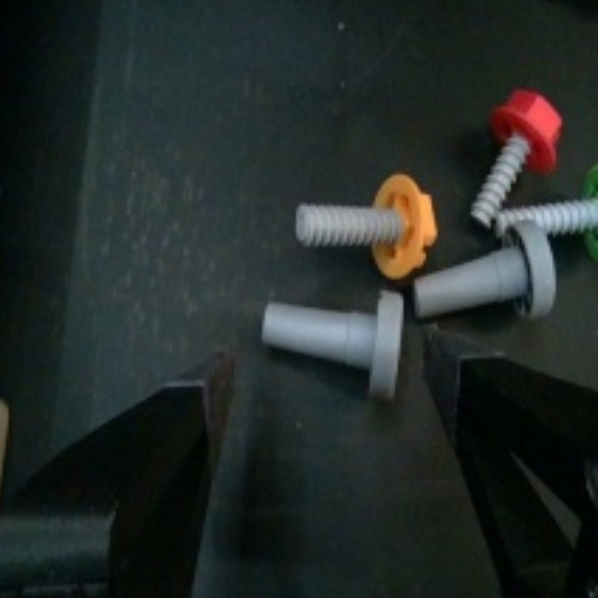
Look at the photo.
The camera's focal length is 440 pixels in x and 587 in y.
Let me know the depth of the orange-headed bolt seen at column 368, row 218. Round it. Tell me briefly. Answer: Approximately 7 inches.
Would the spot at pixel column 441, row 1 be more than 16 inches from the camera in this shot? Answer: Nope.
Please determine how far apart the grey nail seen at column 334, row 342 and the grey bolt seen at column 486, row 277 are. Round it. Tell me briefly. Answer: About 3 inches, straight-line.
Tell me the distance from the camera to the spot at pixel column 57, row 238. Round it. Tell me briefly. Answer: Depth: 8 inches.
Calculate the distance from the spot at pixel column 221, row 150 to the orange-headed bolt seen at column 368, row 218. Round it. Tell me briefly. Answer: ~3 inches
